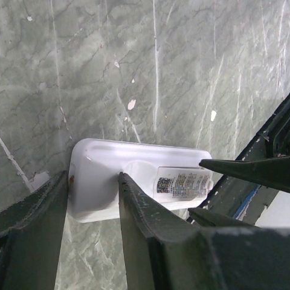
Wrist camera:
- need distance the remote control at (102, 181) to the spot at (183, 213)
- 12.5 centimeters
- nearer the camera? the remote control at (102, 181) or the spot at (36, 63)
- The spot at (36, 63)
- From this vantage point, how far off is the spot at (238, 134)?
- 30.2 centimeters
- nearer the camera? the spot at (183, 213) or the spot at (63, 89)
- The spot at (63, 89)
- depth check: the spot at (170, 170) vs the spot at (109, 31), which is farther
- The spot at (170, 170)
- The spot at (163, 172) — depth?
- 17.8 centimeters
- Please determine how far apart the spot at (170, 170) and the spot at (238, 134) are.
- 14.8 centimeters
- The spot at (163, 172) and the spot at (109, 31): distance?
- 9.5 centimeters
